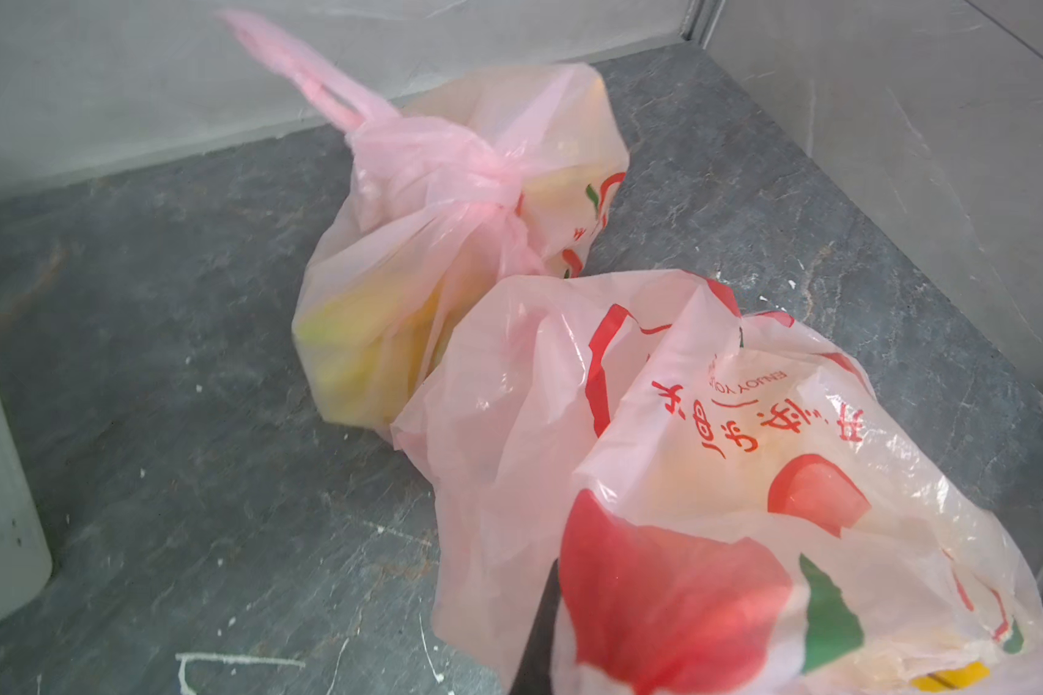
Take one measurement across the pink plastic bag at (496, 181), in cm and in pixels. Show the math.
True size ≈ 20.5 cm
Opposite edges: (335, 217), (627, 152)
Size in the image = √((627 − 335)² + (217 − 152)²) = 299 px
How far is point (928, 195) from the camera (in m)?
0.524
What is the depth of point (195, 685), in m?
0.233
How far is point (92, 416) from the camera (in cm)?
27.7
